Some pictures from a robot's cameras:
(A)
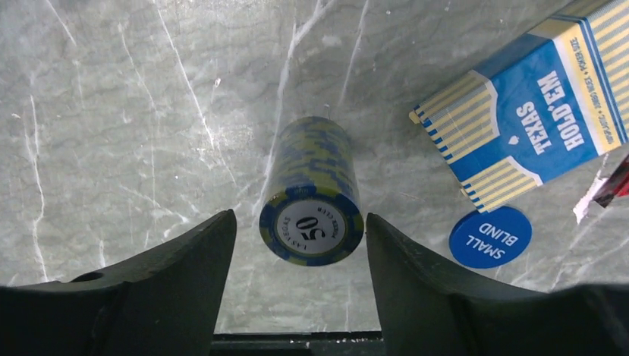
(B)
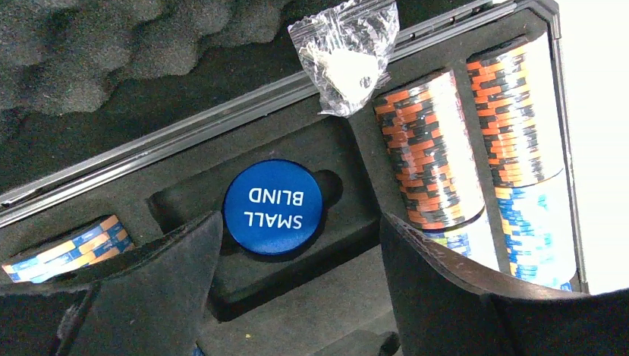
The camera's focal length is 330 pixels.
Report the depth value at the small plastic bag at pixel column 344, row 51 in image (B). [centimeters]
Looks like 12.4 centimetres.
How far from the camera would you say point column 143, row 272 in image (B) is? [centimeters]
8.0 centimetres from the camera.
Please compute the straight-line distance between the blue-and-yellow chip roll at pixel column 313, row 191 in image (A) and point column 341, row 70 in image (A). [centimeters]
Looks like 7.2 centimetres.
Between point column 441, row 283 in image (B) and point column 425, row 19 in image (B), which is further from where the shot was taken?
My answer is point column 425, row 19 in image (B).
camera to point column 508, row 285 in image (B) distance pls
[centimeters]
About 7.1 centimetres from the camera.
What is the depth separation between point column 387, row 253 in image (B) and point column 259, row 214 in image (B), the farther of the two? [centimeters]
2.7 centimetres behind.
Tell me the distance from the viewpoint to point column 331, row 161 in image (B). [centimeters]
I'd estimate 15.8 centimetres.
